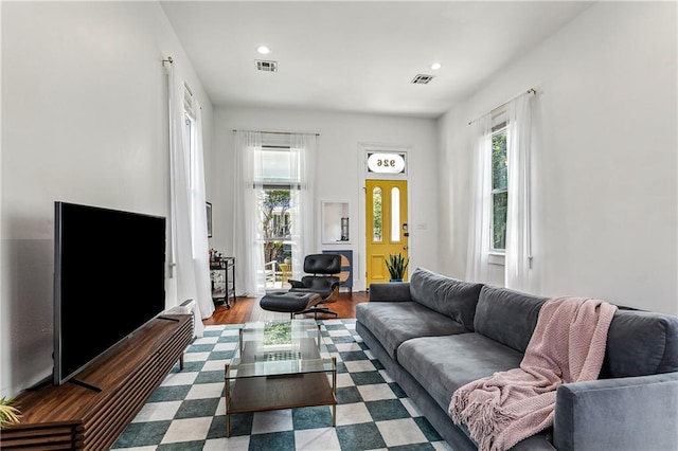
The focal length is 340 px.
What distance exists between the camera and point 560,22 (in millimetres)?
3463

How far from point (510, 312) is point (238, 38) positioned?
3665 millimetres

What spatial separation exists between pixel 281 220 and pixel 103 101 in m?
3.78

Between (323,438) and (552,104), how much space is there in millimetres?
3870

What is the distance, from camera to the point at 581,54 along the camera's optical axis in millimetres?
3340

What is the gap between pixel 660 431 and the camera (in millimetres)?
1287

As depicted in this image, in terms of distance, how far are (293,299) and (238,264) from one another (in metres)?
2.29

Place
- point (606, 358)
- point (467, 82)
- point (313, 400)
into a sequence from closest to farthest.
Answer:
point (606, 358), point (313, 400), point (467, 82)

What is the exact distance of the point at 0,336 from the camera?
4.52 feet

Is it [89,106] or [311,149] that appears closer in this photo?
[89,106]

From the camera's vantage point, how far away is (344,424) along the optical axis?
76.7 inches

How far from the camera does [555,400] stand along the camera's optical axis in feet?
4.33

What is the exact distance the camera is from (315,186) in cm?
594

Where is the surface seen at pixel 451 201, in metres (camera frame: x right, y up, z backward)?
(1.93, 0.41, -5.89)

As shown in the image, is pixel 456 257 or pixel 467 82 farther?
pixel 456 257

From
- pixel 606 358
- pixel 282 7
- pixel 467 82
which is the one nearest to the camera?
pixel 606 358

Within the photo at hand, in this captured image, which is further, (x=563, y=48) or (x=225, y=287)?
(x=225, y=287)

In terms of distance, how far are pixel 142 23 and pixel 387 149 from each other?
14.1ft

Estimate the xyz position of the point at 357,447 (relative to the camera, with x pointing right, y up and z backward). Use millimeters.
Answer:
(94, -1121, -1742)

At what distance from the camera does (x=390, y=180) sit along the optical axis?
6.32 meters

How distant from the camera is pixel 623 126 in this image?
2.93m

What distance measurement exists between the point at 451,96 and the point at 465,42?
1.59 metres

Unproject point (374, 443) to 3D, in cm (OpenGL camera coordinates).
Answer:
(18, -112, -178)
